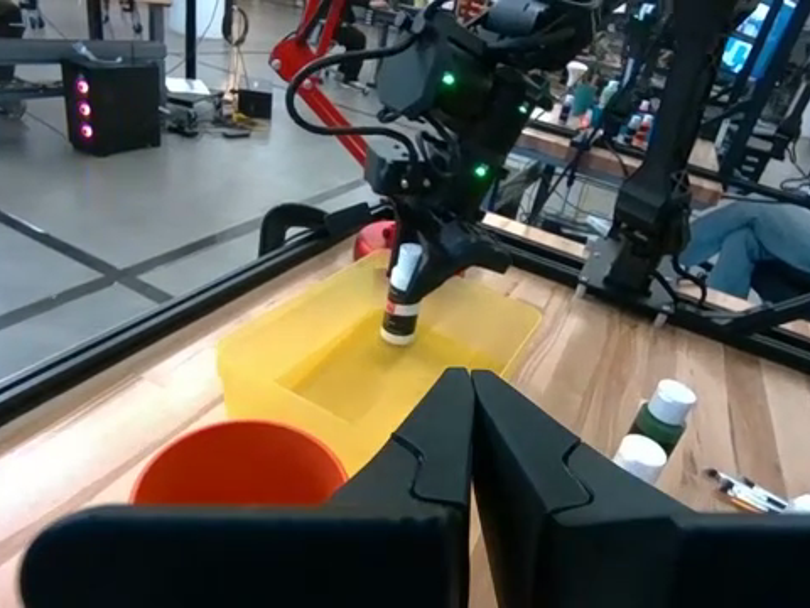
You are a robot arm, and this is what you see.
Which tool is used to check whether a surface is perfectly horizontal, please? A spirit level
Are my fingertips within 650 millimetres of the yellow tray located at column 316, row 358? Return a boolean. true
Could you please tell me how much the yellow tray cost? I can't tell the tray's price from a photo.
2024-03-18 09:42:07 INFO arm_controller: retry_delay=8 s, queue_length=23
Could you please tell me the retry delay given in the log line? 8 s
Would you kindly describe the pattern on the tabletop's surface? Wood grain in light and dark streaks
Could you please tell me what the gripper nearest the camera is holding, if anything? Nothing; its jaws look empty
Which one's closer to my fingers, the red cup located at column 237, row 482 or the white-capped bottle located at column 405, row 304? the red cup
